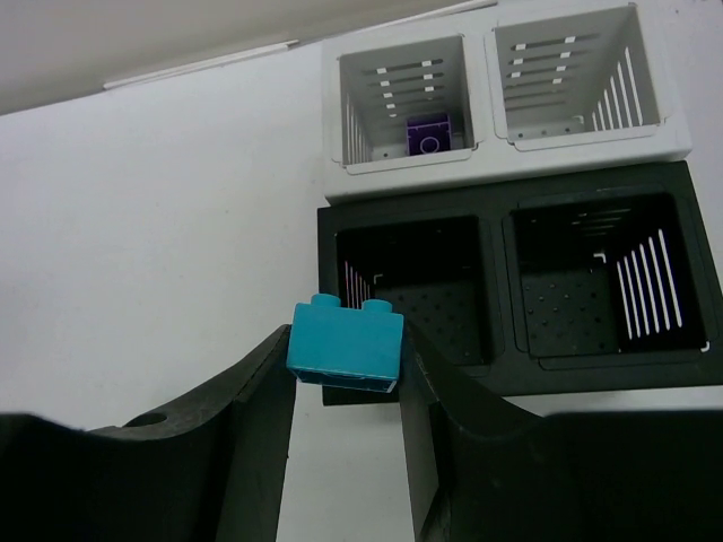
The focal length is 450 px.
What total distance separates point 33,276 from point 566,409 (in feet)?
1.645

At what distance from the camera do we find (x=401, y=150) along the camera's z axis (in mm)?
362

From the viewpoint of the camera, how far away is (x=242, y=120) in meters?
0.433

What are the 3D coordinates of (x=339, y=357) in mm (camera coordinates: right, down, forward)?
(-7, 23, 125)

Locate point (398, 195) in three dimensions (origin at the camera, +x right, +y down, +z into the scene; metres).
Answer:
(0.019, -0.042, 0.243)

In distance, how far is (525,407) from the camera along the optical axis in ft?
1.052

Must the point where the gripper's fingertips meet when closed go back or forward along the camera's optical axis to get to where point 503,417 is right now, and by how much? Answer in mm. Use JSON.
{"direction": "back", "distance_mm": 78}

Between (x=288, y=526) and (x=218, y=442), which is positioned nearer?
(x=218, y=442)

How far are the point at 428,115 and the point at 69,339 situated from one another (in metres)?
0.381

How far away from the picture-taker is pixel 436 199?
0.236 m

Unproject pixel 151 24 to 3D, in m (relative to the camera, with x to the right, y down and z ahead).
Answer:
(-0.211, -0.249, 0.440)

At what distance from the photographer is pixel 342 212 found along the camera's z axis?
0.805 feet

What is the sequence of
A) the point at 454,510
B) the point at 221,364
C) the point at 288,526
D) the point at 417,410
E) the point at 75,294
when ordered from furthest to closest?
the point at 75,294 → the point at 221,364 → the point at 288,526 → the point at 417,410 → the point at 454,510

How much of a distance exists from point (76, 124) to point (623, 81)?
0.516m

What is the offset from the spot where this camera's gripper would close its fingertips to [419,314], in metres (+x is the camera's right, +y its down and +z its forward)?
(0.047, 0.011, 0.184)

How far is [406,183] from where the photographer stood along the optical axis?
0.241 meters

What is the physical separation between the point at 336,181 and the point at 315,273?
0.142 metres

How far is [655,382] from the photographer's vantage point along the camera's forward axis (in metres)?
0.195

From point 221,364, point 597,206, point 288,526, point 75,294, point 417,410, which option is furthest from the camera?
point 75,294

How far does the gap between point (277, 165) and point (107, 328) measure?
0.218 metres

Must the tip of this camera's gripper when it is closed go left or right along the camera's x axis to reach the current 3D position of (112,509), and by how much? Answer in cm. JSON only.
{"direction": "left", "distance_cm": 2.1}

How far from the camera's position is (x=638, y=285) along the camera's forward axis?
0.846 feet

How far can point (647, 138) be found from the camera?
22.0 centimetres

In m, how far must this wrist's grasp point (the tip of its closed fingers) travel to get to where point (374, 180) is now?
0.120

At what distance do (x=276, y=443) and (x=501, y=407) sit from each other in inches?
2.17

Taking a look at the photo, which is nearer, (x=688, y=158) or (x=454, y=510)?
(x=454, y=510)

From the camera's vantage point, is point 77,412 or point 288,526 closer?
point 288,526
